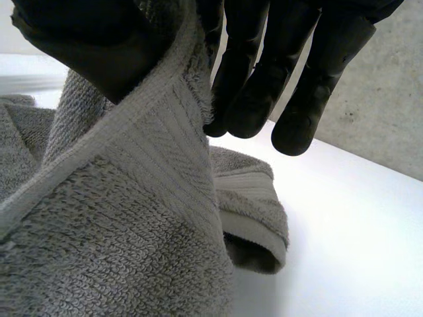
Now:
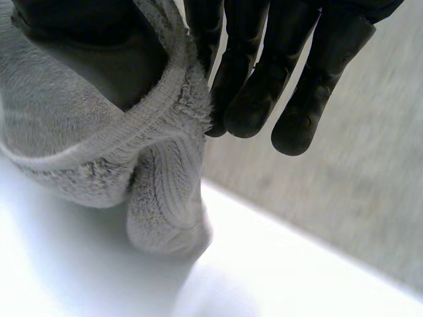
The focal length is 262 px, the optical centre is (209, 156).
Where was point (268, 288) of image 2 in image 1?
[376, 218]
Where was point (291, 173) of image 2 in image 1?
[382, 103]
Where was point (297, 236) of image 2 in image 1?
[391, 172]
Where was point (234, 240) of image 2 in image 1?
[326, 173]
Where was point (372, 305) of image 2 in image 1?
out of view
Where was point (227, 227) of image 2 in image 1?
[315, 162]
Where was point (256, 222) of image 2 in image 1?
[343, 159]
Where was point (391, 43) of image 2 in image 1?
out of view
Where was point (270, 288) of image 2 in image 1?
[379, 217]
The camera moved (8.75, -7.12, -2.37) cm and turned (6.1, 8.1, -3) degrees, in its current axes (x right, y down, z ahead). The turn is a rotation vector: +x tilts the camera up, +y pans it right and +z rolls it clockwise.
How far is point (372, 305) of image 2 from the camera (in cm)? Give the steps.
Same point in image 1: out of view, so can't triangulate
Estimated depth ≈ 45.4 cm
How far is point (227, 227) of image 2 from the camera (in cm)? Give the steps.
Same point in image 1: (315, 162)
Lens distortion: small
Corrected for the turn = (315, 162) rotated by (-6.1, -8.1, 3) degrees = (274, 194)
Shift in x = 274 - 227 = 47 px
Pixels from centre = 274 - 209 = 65 px
Depth = (focal length · move right - pixels from centre · move ahead) / shift = (262 · 8.75 - 65 · (-2.37)) / 47 = (2292.5 - (-154.05)) / 47 = 2446.55 / 47 = 52.1 cm
